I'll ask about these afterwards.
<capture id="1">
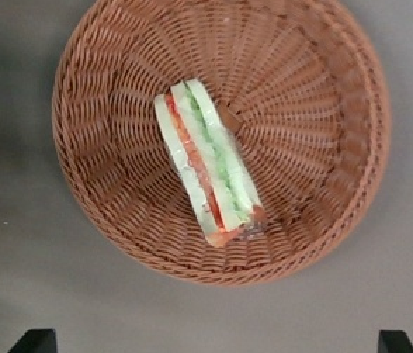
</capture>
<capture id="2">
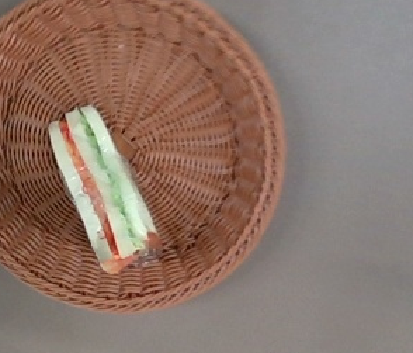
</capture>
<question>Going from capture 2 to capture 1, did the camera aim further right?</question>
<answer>no</answer>
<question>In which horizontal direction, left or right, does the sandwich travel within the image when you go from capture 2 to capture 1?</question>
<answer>right</answer>
